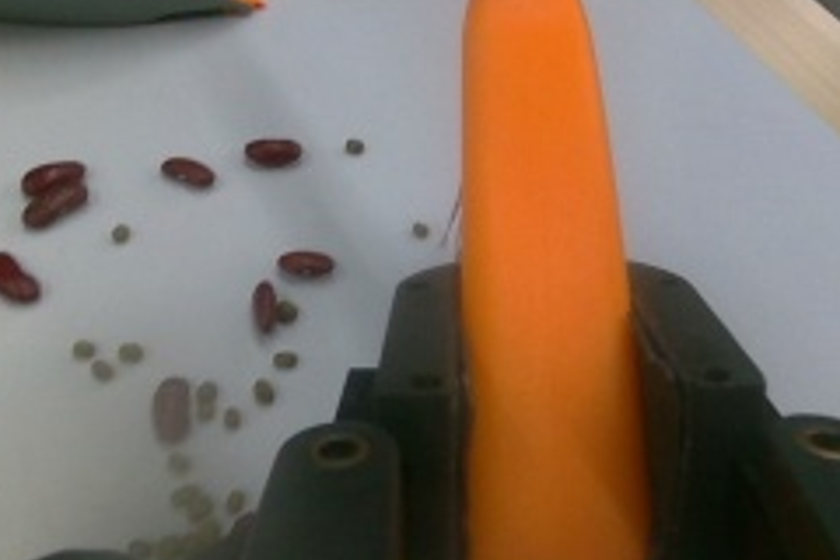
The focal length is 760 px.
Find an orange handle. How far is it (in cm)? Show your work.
Position in the image: (551, 299)
Edge pixels: (463, 283), (628, 283)
Span in pixels = 628 − 463 = 165 px
Actual span ≈ 1.9 cm
Depth = focal length × actual span / span in pixels = 760 × 1.9 / 165 = 8.8 cm
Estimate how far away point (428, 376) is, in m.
0.08
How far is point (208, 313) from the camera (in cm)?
19.1
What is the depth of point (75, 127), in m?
0.22
